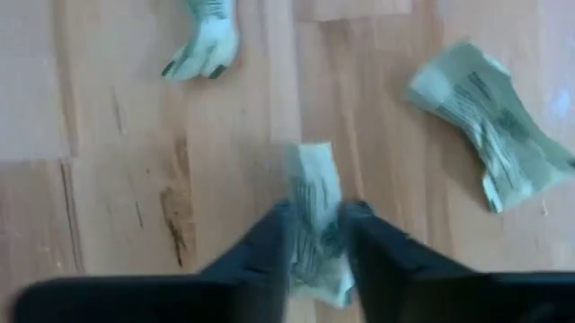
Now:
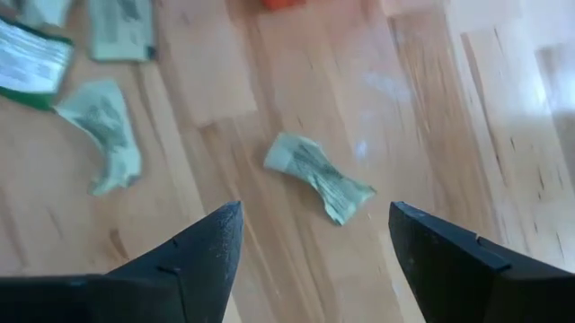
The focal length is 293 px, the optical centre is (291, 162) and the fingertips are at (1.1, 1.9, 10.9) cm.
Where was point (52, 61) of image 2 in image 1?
out of view
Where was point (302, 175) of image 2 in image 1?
[464, 119]
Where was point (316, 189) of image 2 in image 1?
[478, 148]
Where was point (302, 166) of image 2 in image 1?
[466, 105]
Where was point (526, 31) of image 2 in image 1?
out of view
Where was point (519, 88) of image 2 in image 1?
out of view
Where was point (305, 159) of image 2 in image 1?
[470, 96]
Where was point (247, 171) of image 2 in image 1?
[374, 99]
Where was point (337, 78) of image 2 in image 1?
out of view
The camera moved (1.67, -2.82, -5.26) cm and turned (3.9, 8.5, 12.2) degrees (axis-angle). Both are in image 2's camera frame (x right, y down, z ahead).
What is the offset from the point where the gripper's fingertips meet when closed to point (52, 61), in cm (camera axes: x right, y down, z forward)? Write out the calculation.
Same point in image 1: out of view, so can't triangulate
Depth: about 14.3 cm
Right of the camera: about -11.8 cm
Down from the camera: about -5.0 cm
Offset = (right, down, depth) - fingertips = (-11.8, -5.0, 14.3) - (1.1, 1.9, 10.9) = (-12.9, -6.9, 3.4) cm
Would closing now pinch that exact spot? no
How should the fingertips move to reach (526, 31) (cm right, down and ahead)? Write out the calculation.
Same point in image 1: out of view, so can't triangulate
Depth: about 18.5 cm
Right of the camera: about 15.0 cm
Down from the camera: about -8.4 cm
Offset = (right, down, depth) - fingertips = (15.0, -8.4, 18.5) - (1.1, 1.9, 10.9) = (13.9, -10.3, 7.6) cm
Would closing now pinch that exact spot? no
